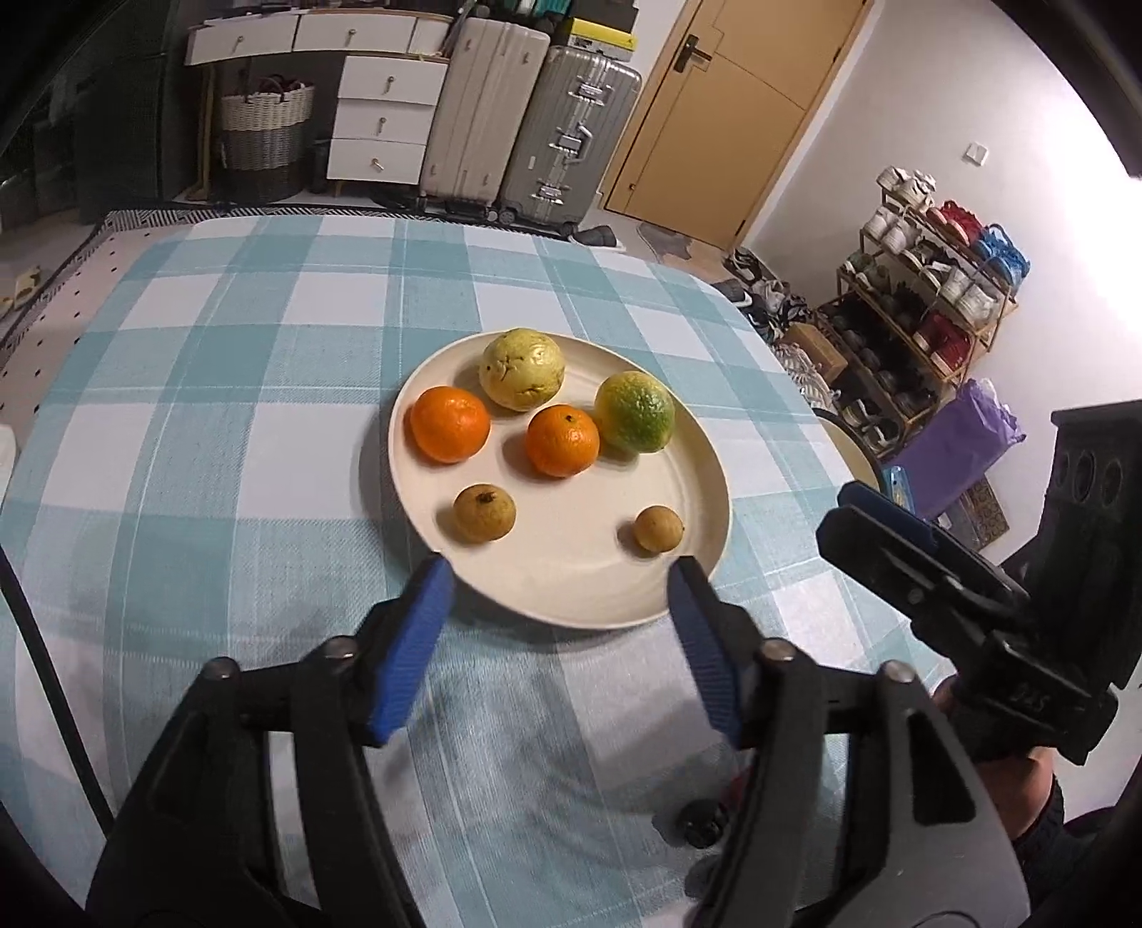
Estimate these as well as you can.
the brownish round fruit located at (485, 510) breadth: 2.8cm.
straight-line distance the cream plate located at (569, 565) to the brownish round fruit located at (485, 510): 5.5cm.
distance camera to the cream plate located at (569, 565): 21.6cm.
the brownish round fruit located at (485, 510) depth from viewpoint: 19.1cm.
